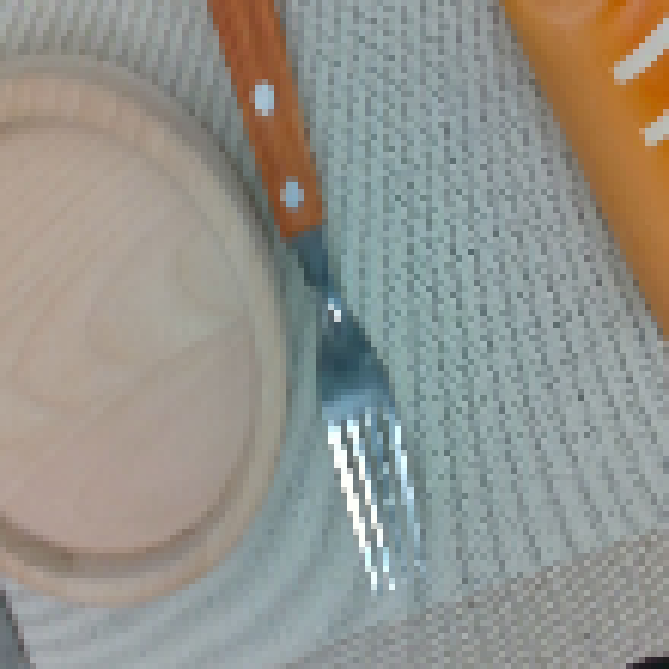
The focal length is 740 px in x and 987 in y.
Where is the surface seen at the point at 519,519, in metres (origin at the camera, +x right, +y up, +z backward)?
(0.063, -0.047, -0.253)

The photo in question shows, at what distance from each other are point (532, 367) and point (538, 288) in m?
0.020

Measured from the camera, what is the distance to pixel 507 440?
0.805 ft

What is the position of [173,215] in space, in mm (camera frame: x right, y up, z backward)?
(-48, 27, -221)

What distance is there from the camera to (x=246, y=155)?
0.732ft

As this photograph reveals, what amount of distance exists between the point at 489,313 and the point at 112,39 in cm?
12.8

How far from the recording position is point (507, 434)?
245mm

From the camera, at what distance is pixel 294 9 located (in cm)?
20.6

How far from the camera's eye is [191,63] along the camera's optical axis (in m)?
0.215

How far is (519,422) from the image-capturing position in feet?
0.799

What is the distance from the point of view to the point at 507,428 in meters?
0.244

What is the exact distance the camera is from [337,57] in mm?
211
